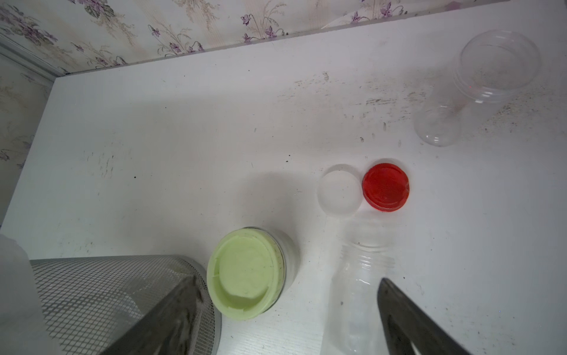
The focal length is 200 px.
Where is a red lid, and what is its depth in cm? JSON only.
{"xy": [385, 187], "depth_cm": 28.1}
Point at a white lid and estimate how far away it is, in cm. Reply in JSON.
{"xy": [338, 189], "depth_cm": 29.7}
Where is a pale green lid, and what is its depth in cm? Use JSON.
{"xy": [245, 273], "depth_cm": 20.6}
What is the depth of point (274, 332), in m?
0.28
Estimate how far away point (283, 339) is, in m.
0.28
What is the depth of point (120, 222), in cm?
38.6
